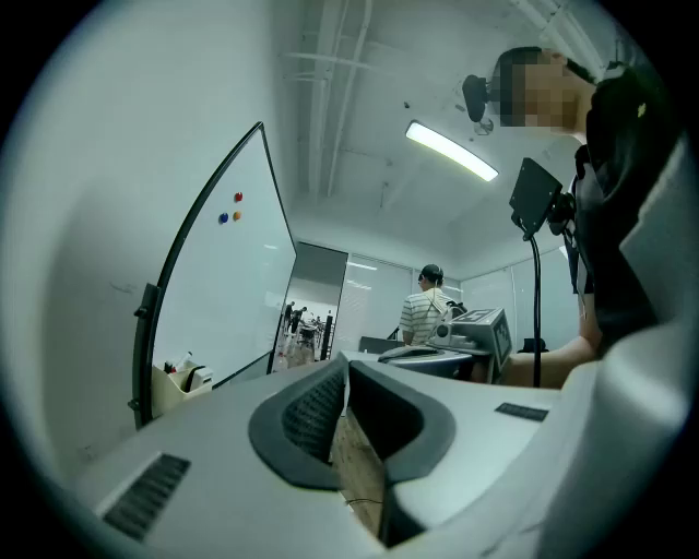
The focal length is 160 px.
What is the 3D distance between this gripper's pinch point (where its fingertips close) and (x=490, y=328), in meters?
0.150

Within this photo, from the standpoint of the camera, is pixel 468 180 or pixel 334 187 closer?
pixel 468 180

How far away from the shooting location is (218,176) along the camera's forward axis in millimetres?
319

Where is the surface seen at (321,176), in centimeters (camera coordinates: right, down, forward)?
(-45.3, -164.1, 238.1)

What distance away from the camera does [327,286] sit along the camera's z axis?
8.411 feet

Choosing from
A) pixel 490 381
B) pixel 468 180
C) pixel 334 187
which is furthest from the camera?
pixel 334 187

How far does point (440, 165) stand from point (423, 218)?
3.879 feet

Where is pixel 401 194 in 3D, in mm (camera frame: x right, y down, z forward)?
(874, -1421, 2561)

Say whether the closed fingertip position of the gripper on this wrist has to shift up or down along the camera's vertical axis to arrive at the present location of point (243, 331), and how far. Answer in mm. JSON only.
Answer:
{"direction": "down", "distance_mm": 204}

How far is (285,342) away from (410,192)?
305.5 centimetres

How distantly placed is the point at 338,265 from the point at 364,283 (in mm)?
509

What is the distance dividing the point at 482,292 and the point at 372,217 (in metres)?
2.299

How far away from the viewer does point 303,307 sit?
7.958 ft

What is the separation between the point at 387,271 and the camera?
8.581 feet

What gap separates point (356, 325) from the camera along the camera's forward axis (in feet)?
7.777

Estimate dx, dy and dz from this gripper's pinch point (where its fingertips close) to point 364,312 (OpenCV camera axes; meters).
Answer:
(0.207, 0.464, 2.316)

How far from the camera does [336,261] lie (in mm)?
2639

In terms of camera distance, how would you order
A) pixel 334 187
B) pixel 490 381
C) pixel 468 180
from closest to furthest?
pixel 490 381
pixel 468 180
pixel 334 187

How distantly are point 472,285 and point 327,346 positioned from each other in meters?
2.715

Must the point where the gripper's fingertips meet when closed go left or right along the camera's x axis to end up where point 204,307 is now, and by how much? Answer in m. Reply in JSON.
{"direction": "left", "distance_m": 0.441}

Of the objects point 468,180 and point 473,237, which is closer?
point 468,180

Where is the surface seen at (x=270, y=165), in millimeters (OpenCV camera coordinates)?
(-330, -470, 567)

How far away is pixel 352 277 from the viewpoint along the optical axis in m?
2.498

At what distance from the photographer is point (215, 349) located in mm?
469

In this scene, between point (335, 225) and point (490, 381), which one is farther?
point (335, 225)

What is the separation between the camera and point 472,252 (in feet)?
8.715

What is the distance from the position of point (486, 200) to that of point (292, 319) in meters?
3.694
